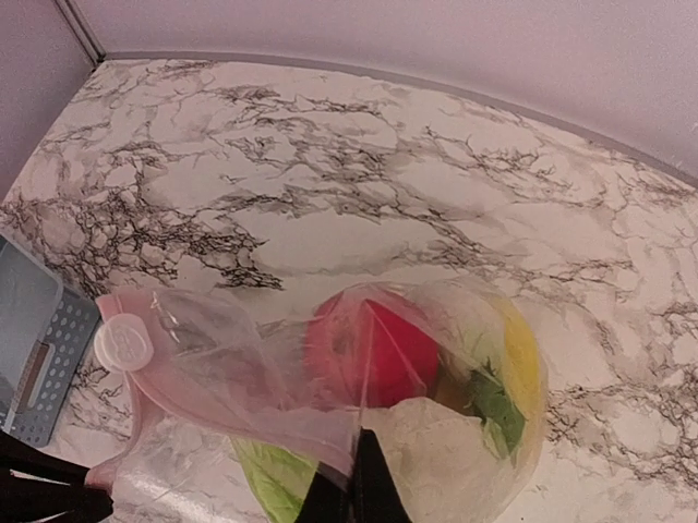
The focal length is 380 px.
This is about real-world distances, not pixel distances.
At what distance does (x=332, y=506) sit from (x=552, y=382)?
13.30 inches

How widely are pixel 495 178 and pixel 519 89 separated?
16.2cm

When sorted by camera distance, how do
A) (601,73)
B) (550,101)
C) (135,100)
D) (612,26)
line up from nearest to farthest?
(612,26) < (601,73) < (550,101) < (135,100)

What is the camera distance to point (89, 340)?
35.9 cm

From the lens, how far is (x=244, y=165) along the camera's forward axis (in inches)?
17.15

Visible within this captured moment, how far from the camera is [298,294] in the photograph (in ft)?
1.207

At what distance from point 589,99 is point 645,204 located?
16.1 cm

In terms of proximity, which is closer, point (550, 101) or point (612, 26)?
point (612, 26)

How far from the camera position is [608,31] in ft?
1.022

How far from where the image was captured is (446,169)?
416mm

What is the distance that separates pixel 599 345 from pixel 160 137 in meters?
0.603

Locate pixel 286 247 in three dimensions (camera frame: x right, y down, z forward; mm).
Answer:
(-57, -11, 388)

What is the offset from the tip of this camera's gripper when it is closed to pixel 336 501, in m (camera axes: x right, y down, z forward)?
(-0.003, -0.004, -0.031)

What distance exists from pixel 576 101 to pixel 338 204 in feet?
1.206

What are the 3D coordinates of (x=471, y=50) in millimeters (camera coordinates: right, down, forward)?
(174, -276, 427)

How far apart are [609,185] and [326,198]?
14.42 inches

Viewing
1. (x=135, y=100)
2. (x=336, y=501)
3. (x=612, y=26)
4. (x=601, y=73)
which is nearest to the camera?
(x=336, y=501)

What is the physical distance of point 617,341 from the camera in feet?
1.058

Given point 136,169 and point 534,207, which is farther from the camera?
point 136,169

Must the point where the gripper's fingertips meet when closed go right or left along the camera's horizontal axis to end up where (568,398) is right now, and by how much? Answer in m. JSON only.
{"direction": "right", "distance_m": 0.222}

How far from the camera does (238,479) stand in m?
0.298

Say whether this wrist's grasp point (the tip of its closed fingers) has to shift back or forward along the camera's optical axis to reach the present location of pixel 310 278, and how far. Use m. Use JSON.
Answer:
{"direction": "forward", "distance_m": 0.280}

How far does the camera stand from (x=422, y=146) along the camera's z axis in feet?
1.414

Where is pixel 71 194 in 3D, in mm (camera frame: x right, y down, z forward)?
(-393, -93, 446)

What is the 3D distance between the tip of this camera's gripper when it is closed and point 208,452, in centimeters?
28.3

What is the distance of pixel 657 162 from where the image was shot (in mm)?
410
